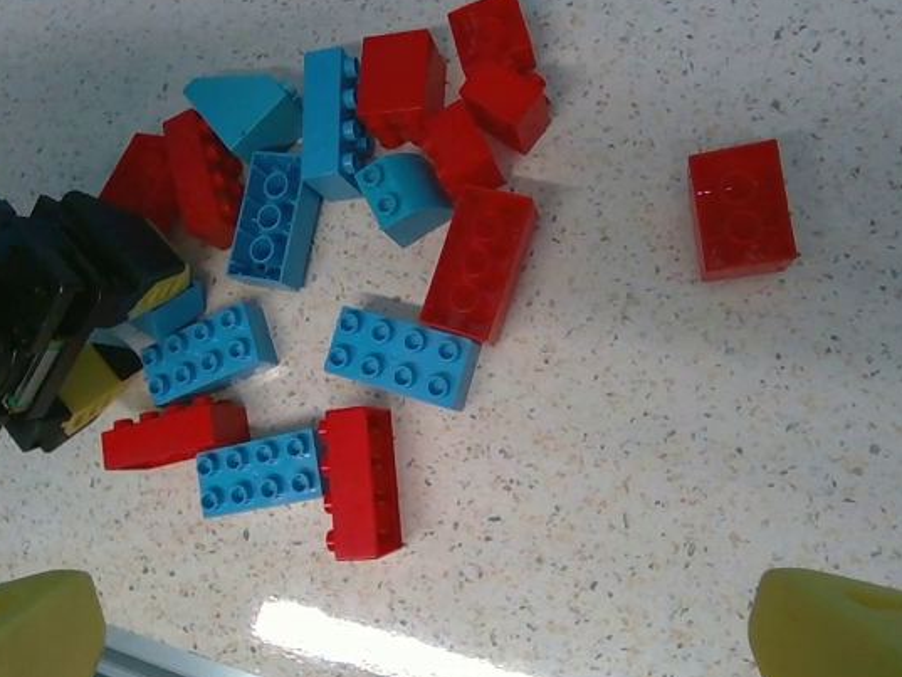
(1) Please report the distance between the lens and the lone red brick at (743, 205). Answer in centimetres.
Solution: 25.1 cm.
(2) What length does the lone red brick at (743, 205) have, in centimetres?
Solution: 5.0 cm.
